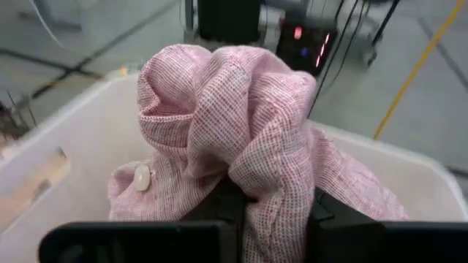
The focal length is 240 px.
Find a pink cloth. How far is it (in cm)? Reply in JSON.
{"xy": [252, 172], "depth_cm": 7.1}
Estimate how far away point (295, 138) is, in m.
0.071
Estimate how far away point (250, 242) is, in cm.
7.4
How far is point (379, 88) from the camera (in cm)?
234.2
